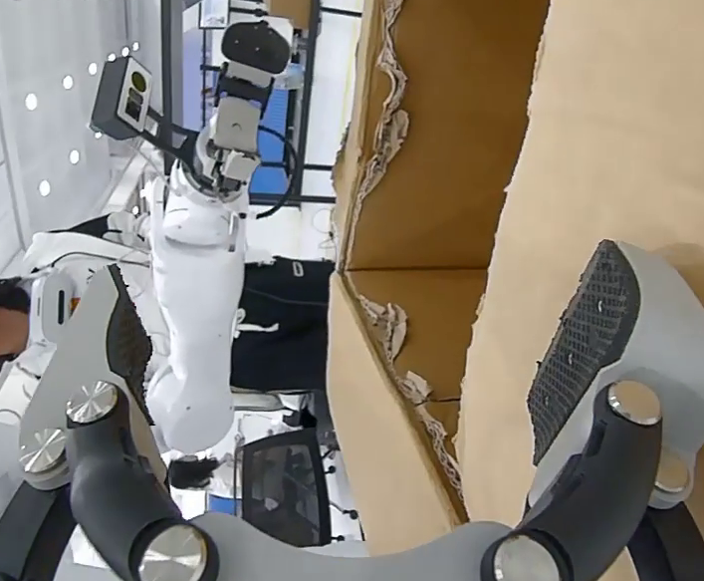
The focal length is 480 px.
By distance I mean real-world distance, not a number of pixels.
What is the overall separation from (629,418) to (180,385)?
659mm

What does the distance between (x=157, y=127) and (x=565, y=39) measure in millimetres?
401

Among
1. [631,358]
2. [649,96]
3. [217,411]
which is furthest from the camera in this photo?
[217,411]

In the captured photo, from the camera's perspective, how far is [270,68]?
1.313 ft

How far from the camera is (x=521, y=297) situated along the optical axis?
0.149 m

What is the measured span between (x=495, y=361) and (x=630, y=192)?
77 millimetres

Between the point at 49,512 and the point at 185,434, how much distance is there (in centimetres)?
65.2

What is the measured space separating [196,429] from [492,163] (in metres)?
0.547

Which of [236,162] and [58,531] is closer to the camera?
[58,531]

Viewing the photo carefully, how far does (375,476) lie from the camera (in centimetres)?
28.2

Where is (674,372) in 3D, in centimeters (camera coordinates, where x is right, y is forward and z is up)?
(4.9, 7.2, -1.3)

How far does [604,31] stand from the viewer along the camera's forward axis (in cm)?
10.5

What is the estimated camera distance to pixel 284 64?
39.8 cm

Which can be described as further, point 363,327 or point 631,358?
point 363,327

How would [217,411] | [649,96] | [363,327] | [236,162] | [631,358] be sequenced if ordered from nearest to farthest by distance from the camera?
1. [631,358]
2. [649,96]
3. [363,327]
4. [236,162]
5. [217,411]

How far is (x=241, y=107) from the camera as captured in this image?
0.416 m

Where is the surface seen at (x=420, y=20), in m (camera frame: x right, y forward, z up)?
(0.040, 0.282, 0.171)

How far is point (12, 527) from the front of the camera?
0.254 ft

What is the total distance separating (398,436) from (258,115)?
309 mm

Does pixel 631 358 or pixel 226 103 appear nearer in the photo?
pixel 631 358

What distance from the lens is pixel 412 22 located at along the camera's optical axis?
0.281m

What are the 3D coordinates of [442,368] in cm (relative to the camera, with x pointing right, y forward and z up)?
(4.8, 27.4, -4.4)

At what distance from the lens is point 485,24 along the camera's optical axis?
29.4cm
